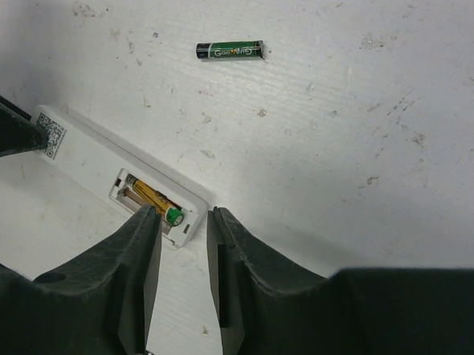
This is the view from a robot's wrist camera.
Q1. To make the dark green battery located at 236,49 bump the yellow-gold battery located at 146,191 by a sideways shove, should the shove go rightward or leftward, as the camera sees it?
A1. leftward

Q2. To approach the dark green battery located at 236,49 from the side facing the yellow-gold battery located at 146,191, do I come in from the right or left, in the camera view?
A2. left

